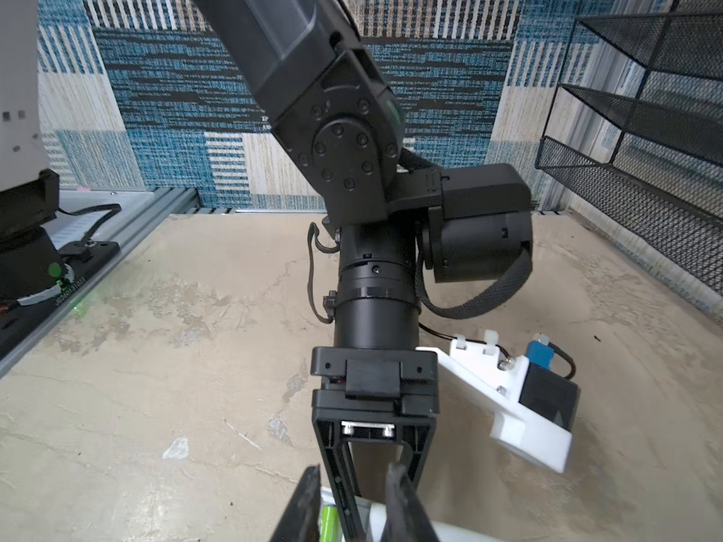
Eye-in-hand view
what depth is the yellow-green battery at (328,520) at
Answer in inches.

Looks like 2.4 inches.

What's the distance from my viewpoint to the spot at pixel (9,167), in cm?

27.2 centimeters or so.

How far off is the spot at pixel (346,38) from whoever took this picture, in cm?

Its depth is about 13.3 centimeters.

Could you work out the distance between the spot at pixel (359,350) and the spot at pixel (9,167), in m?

I get 0.372 meters.

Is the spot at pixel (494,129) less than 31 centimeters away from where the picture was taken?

No

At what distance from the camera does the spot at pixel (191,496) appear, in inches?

The camera is 7.5 inches from the spot at pixel (191,496).

